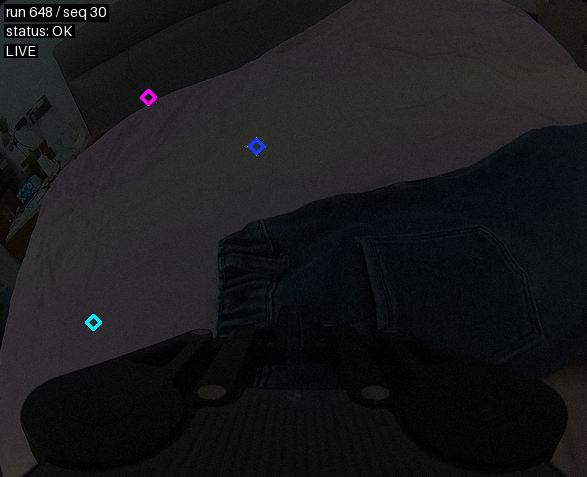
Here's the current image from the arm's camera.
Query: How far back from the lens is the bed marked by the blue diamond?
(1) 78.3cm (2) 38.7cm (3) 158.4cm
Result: 2
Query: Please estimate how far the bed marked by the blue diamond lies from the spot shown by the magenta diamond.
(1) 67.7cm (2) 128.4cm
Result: 1
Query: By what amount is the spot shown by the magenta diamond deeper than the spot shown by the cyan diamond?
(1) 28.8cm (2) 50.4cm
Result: 2
